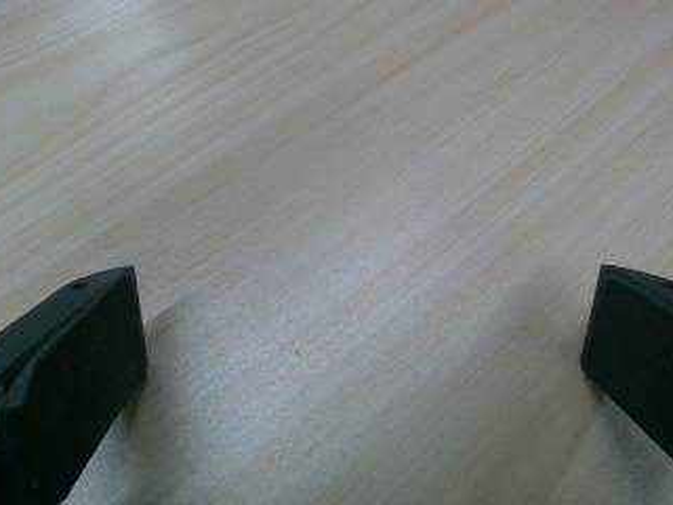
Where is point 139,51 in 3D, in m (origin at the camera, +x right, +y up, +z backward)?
(-0.062, 0.063, -0.139)

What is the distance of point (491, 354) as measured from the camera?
0.325 feet

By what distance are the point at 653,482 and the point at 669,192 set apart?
0.07m

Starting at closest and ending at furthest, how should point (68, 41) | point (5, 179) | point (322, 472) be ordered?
point (322, 472) → point (5, 179) → point (68, 41)

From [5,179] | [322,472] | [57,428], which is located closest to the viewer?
[57,428]

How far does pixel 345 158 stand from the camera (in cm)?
12.2

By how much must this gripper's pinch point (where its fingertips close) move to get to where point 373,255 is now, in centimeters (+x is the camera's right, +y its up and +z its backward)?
(0.3, 0.6, 0.4)

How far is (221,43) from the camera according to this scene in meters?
0.14

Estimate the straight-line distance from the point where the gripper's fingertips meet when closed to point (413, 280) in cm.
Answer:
1.4

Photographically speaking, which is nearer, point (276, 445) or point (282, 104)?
point (276, 445)

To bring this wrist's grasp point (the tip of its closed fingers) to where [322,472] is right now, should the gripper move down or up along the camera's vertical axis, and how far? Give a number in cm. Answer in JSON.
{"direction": "down", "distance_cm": 3.6}

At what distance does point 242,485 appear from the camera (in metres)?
0.09

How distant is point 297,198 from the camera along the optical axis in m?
0.12

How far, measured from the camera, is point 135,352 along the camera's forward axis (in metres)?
0.08

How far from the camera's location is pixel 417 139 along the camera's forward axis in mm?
126

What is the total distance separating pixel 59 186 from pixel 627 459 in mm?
143

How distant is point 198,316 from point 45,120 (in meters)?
0.08

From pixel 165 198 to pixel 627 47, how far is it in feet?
0.48

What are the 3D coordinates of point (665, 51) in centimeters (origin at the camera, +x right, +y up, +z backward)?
(10.2, 6.2, -14.5)

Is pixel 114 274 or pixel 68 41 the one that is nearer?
pixel 114 274

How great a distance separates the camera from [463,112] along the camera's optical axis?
0.13m

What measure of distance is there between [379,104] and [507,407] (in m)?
0.09

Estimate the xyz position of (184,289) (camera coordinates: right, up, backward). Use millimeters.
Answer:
(-35, -8, -103)

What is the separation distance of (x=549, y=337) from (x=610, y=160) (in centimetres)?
5.6

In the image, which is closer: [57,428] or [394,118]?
[57,428]

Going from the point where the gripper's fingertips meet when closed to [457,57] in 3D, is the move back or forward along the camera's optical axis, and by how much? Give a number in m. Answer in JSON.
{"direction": "forward", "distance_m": 0.028}

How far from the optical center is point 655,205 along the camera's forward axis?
0.12 m
